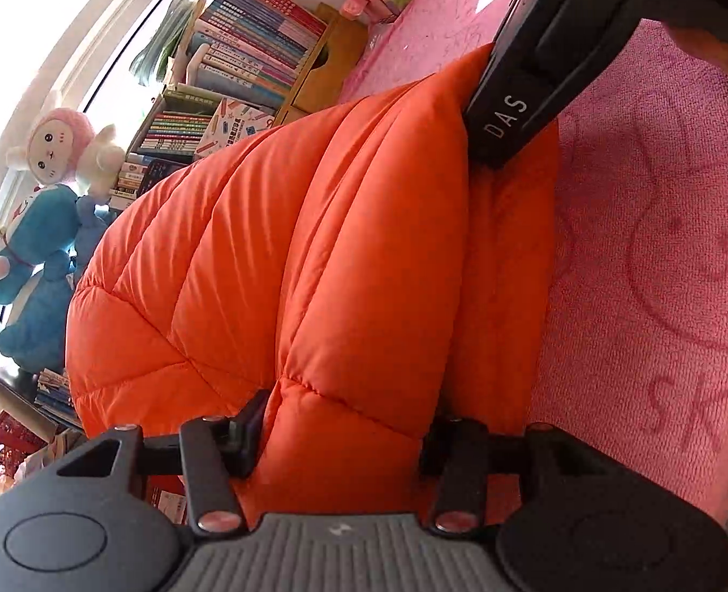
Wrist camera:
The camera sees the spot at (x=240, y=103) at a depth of 57.7 centimeters.
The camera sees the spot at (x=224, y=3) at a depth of 58.3 centimeters.
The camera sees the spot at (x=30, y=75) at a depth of 54.5 centimeters.
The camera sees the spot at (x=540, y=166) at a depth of 12.8 centimeters.
